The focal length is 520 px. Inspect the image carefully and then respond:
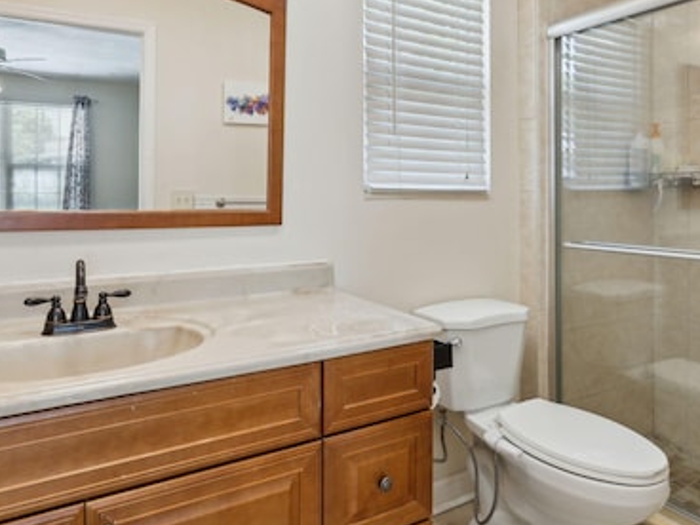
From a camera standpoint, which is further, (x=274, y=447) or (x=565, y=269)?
(x=565, y=269)

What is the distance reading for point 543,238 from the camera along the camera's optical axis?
221cm

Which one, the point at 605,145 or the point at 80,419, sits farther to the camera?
the point at 605,145

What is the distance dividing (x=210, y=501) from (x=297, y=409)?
0.24 metres

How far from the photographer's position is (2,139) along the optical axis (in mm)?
1261

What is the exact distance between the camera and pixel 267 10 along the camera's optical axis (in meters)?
1.58

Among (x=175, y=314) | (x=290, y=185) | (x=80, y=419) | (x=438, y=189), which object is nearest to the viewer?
(x=80, y=419)

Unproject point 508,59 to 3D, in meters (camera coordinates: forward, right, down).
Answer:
(2.17, 0.67, -0.86)

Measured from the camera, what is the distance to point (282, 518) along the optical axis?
114 centimetres

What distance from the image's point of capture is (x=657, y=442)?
224 cm

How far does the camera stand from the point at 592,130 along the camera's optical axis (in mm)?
2179

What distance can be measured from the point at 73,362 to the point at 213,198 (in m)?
0.60

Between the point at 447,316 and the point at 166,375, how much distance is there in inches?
45.1

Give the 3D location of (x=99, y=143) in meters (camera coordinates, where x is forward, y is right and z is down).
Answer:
(1.38, -0.69, -0.33)

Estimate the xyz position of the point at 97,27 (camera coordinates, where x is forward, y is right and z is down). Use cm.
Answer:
(136, -70, -65)

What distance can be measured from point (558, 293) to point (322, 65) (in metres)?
1.36

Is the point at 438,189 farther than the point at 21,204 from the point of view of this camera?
Yes

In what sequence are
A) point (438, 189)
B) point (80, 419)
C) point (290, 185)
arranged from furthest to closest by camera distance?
point (438, 189) → point (290, 185) → point (80, 419)

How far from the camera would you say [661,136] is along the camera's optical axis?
7.01 ft

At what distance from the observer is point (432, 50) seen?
196 cm

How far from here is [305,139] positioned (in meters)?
1.72

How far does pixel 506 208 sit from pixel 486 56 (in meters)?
0.64

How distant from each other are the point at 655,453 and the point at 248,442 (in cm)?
119
